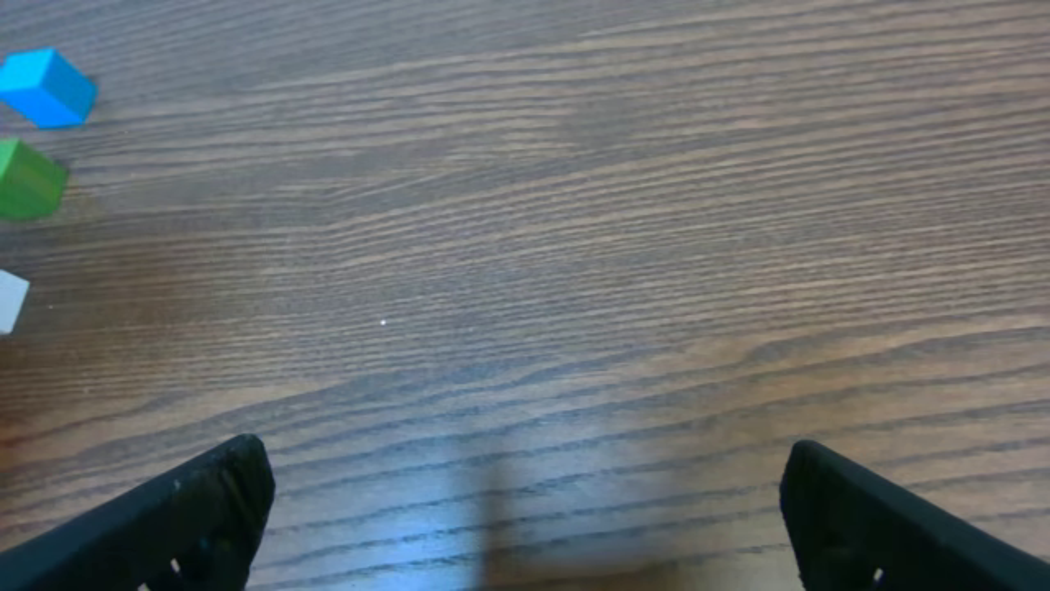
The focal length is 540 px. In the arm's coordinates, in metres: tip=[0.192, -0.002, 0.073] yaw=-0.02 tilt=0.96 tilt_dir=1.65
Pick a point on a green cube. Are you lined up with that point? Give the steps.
Green cube: pixel (27, 178)
Spot straight below the gripper: (560, 510)
Gap right in the picture: about -0.248 m
Gap up in the picture: about 0.141 m
Picture right, in the arm's axes = (cos(yaw), sin(yaw)) = (cos(-0.02), sin(-0.02)) = (1.000, -0.020)
Picture up, in the arm's axes = (-sin(yaw), cos(yaw)) = (0.020, 1.000)
Move = gap right * picture right + gap up * picture up = -0.248 * (1.000, -0.020) + 0.141 * (0.020, 1.000) = (-0.245, 0.146) m
Target = tip + move = (0.192, -0.002) + (-0.245, 0.146) = (-0.053, 0.144) m
Length of the move = sqrt((-0.245)^2 + 0.146^2) = 0.285 m
Lined up (within 0.02 m)? 0.285 >= 0.02, so no
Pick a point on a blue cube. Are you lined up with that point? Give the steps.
Blue cube: pixel (46, 86)
Spot straight below the gripper: (560, 510)
Gap right in the picture: about -0.259 m
Gap up in the picture: about 0.198 m
Picture right, in the arm's axes = (cos(yaw), sin(yaw)) = (cos(-0.02), sin(-0.02)) = (1.000, -0.020)
Picture up, in the arm's axes = (-sin(yaw), cos(yaw)) = (0.020, 1.000)
Move = gap right * picture right + gap up * picture up = -0.259 * (1.000, -0.020) + 0.198 * (0.020, 1.000) = (-0.255, 0.203) m
Target = tip + move = (0.192, -0.002) + (-0.255, 0.203) = (-0.063, 0.201) m
Length of the move = sqrt((-0.255)^2 + 0.203^2) = 0.326 m
Lined up (within 0.02 m)? 0.326 >= 0.02, so no
